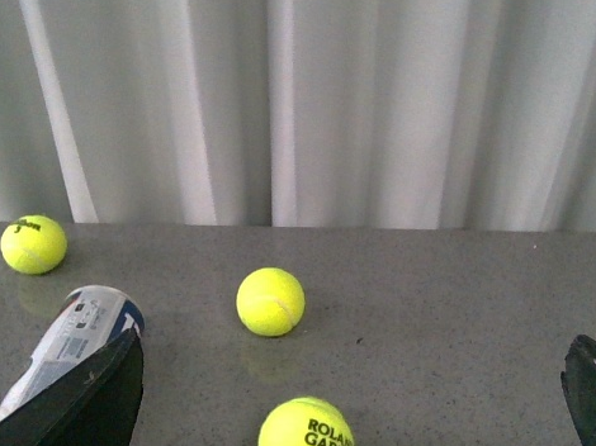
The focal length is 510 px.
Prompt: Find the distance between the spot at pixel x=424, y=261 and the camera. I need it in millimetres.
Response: Approx. 635 mm

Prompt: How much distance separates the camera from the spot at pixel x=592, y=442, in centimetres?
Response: Approx. 8.9 cm

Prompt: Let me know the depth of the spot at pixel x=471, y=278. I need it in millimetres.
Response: Approx. 605 mm

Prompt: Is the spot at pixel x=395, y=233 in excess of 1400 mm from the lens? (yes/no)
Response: No

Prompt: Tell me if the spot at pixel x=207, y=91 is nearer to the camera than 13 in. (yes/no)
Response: No

